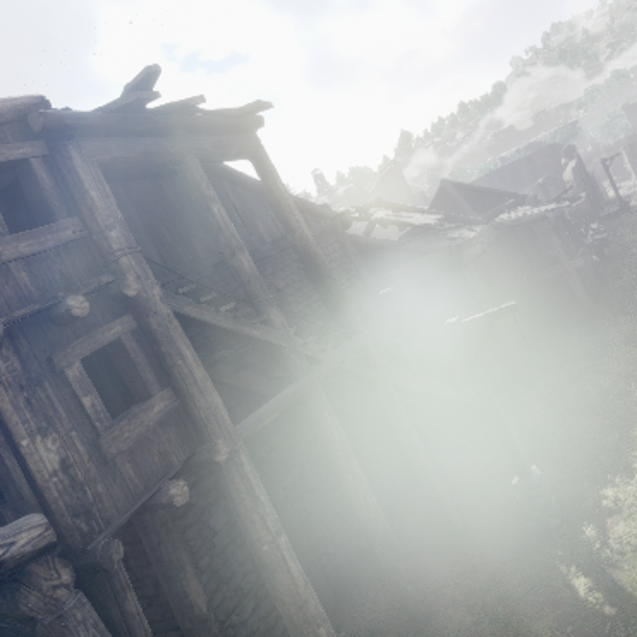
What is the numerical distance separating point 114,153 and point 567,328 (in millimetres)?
19358

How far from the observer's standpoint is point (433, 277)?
787 inches

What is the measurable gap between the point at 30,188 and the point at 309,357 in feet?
18.3

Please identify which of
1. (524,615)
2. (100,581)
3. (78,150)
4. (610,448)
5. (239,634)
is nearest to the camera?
(100,581)

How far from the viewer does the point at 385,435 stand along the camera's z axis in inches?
627

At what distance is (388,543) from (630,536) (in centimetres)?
447

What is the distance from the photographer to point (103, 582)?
719 centimetres

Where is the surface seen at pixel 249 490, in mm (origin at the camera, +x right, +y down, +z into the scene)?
(-948, 2496, 8916)

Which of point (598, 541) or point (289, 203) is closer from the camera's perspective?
point (598, 541)

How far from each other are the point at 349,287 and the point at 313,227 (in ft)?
7.11

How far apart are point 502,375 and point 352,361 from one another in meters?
9.61

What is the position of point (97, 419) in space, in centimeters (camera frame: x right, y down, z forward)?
(-275, 121, 772)

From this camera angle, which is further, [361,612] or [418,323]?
[418,323]

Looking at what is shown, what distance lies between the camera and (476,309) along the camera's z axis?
1940 cm

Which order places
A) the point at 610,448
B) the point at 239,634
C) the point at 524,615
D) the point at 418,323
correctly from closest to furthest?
the point at 524,615 < the point at 239,634 < the point at 610,448 < the point at 418,323

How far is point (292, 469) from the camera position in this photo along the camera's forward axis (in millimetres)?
12898

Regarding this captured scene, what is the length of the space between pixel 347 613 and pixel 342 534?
1707 millimetres

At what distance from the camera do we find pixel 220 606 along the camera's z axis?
10.6 metres

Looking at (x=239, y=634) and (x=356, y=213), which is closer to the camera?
(x=239, y=634)

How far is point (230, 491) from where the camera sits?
351 inches

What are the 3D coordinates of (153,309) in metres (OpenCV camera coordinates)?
(-2.40, -0.20, 8.70)

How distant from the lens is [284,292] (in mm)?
14768

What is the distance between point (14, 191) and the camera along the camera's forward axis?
9.53 meters
